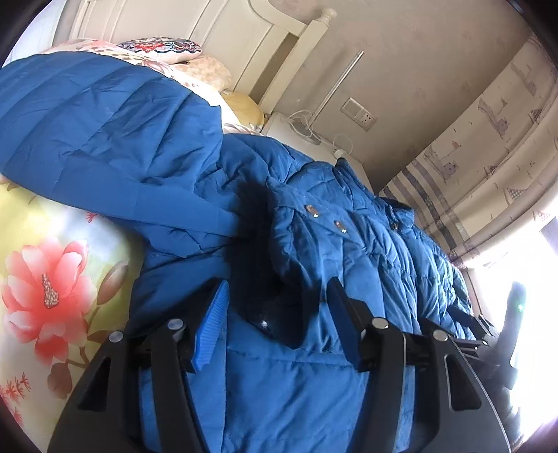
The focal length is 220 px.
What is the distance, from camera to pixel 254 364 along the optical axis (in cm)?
10.2

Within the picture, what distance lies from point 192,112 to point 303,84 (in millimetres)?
817

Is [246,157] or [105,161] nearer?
[105,161]

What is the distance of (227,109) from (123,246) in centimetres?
23.3

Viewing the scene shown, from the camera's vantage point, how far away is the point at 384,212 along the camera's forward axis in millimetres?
300

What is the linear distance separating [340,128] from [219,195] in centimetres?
91.5

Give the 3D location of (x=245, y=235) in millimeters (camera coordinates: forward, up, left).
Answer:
(140, -5, 21)

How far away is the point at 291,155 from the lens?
25.2cm

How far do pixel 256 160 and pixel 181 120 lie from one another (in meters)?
0.090

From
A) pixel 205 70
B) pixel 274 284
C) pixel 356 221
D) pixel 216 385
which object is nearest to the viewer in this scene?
pixel 216 385

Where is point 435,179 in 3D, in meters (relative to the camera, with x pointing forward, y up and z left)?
(0.664, 0.192, -0.621)

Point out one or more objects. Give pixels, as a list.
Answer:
- flowered bedspread (52, 279)

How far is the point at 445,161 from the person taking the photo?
2.033 feet

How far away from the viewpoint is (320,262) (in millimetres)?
122

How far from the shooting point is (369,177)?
1053 millimetres

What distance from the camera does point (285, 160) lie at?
0.764 ft

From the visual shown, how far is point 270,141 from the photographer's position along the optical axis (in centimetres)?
24.4

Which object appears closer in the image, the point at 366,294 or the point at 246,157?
the point at 366,294
